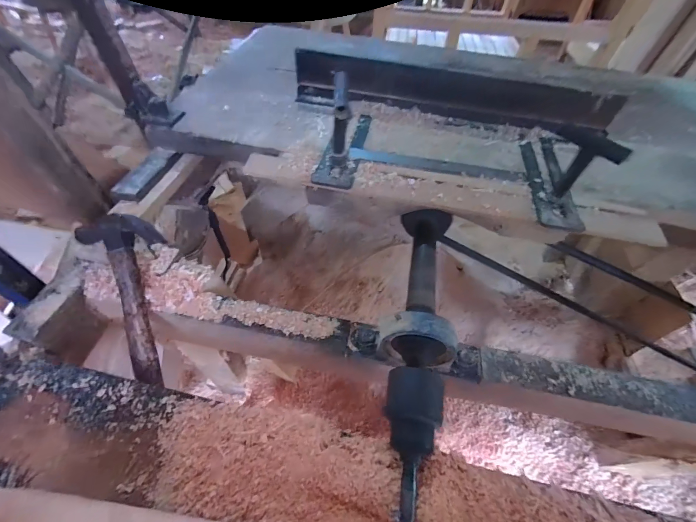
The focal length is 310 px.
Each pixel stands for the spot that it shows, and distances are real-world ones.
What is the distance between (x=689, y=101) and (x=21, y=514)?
4.725ft

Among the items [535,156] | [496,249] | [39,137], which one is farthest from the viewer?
[496,249]

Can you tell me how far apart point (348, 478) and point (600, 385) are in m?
0.342

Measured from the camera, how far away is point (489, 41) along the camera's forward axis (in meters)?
2.278

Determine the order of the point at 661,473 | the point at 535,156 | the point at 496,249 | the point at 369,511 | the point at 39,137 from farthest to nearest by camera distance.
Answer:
the point at 496,249
the point at 661,473
the point at 535,156
the point at 39,137
the point at 369,511

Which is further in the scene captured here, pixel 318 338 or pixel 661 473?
pixel 661 473

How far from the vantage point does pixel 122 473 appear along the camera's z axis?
0.326 m

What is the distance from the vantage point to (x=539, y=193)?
477 mm

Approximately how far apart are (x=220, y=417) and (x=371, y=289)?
0.592 meters

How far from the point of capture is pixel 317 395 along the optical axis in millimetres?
782

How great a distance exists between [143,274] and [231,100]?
0.386 metres

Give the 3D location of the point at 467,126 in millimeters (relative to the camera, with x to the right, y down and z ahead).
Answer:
(231, -260, 593)

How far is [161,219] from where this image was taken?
528 millimetres

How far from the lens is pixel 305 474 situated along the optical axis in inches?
12.61

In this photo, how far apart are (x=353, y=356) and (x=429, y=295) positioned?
0.136m

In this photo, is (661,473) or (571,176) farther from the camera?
(661,473)

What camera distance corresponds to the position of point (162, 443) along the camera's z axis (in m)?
0.345

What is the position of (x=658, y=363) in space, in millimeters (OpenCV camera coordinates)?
(995, 330, 983)

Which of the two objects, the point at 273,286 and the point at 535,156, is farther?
the point at 273,286

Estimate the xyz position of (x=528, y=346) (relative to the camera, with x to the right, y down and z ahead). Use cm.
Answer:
(60.4, 28.7, 102.8)

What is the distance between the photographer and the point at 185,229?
56.3 centimetres

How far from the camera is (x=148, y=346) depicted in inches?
16.77

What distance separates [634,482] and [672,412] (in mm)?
668
